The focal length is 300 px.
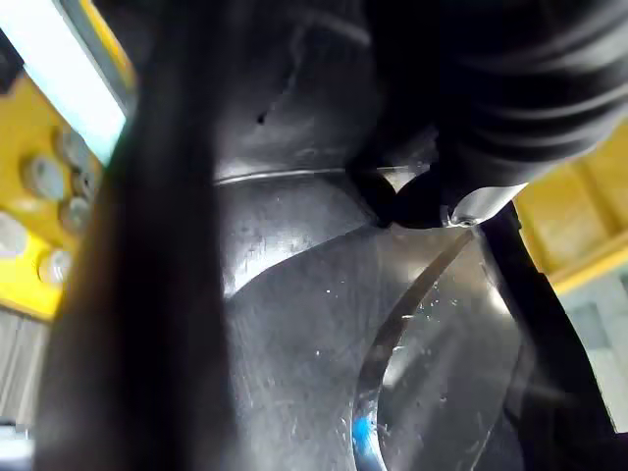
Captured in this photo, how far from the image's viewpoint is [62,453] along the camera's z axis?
0.243ft

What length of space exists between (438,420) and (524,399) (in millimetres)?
36

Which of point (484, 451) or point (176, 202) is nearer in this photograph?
point (176, 202)

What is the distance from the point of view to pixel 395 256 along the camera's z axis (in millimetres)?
111

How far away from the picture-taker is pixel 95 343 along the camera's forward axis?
0.317ft

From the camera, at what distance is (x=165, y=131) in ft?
0.209

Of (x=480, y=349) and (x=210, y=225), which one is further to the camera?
(x=480, y=349)

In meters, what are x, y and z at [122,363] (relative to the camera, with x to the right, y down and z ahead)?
(-0.069, 0.040, 0.102)

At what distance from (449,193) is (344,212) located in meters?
0.039

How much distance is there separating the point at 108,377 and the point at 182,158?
7.8cm

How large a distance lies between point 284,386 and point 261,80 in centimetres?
8.1

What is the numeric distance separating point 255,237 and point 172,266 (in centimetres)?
2.5

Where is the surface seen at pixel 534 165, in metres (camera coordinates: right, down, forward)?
(0.036, -0.014, 0.050)

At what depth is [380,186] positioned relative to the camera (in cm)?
10.7

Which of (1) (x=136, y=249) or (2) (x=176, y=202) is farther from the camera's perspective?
(1) (x=136, y=249)

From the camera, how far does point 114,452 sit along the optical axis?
0.092 meters

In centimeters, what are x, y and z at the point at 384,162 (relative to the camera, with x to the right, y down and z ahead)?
(3.1, -4.2, 14.7)

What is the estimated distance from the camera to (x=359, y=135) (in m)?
0.132

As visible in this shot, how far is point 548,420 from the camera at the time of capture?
10.2cm

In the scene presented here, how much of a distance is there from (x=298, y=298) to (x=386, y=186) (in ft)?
0.166

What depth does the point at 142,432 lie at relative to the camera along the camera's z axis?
3.97 inches
